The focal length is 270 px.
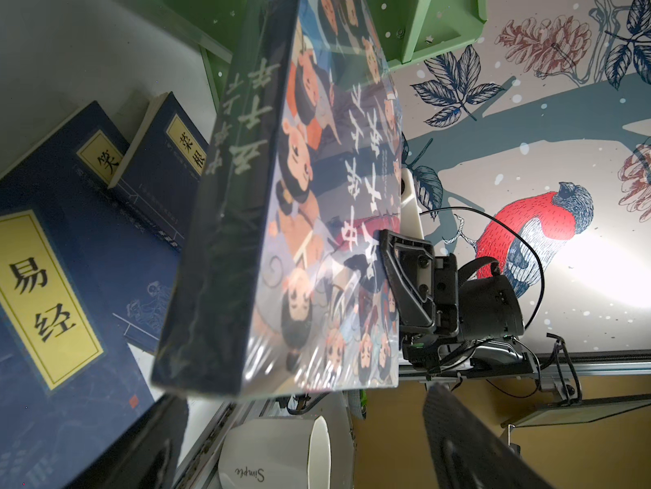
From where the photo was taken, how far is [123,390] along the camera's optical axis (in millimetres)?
178

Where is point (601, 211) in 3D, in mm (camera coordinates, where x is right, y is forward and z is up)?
(604, 652, 69)

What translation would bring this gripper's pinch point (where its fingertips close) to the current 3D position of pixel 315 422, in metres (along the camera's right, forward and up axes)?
(-0.004, 0.210, -0.133)

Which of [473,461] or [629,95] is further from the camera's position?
[629,95]

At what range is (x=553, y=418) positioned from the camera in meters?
0.717

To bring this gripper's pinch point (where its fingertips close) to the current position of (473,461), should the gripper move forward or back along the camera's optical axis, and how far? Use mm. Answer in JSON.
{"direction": "back", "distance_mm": 23}

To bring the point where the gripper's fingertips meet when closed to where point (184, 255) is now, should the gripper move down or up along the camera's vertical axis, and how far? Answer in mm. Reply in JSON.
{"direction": "up", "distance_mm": 46}

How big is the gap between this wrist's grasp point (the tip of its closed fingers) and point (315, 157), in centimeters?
8.2

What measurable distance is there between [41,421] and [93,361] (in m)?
0.034

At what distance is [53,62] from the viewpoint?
189 millimetres

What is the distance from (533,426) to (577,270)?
1.476 feet

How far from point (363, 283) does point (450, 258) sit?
13.5 centimetres

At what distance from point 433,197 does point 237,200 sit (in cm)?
71.3

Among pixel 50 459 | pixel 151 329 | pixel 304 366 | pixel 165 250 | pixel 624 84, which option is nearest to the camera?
pixel 304 366

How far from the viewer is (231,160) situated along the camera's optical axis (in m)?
0.082

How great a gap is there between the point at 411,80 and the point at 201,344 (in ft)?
2.505

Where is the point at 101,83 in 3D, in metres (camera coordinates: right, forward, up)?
(-0.198, 0.225, 0.133)

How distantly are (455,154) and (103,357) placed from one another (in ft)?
2.432

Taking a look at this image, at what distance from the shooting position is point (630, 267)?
67.0 cm

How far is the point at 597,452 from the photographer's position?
32.79 inches

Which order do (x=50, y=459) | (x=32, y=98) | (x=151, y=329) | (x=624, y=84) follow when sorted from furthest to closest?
(x=624, y=84), (x=151, y=329), (x=32, y=98), (x=50, y=459)

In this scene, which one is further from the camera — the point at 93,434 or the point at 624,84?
the point at 624,84

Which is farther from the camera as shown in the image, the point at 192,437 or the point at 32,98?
the point at 192,437

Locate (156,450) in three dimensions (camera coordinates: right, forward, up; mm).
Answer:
(-47, 73, -53)

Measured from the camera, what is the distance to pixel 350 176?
0.143 m

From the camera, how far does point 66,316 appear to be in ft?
0.504

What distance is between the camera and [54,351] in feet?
0.481
